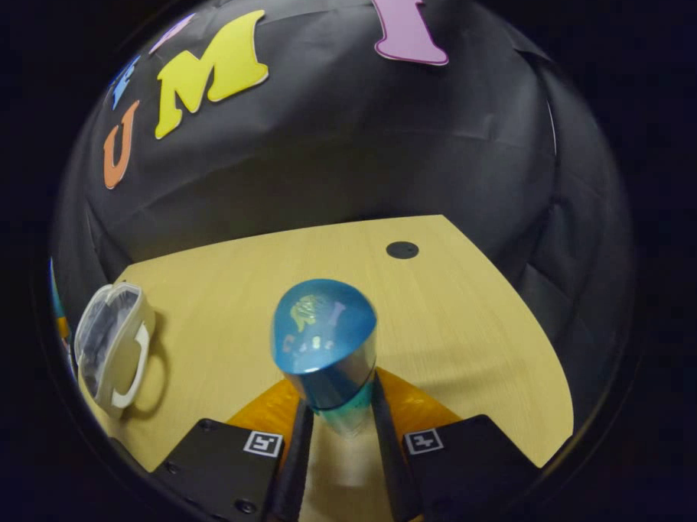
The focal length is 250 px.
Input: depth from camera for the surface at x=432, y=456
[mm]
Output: Relative to the camera, the surface at x=432, y=456 sits at a depth of 55 millimeters.
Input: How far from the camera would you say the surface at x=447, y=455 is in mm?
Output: The surface at x=447, y=455 has a depth from the camera of 55 millimeters.
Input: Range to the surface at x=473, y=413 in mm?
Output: The camera is separated from the surface at x=473, y=413 by 175 millimeters.
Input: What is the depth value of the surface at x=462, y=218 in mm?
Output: The surface at x=462, y=218 has a depth from the camera of 618 millimeters.
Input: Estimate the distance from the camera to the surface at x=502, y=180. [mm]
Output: Along the camera's viewing axis, the surface at x=502, y=180 is 546 millimeters out.
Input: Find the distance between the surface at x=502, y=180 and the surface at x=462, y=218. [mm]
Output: Measured in 3D, the distance from the surface at x=502, y=180 to the surface at x=462, y=218 is 171 millimeters.
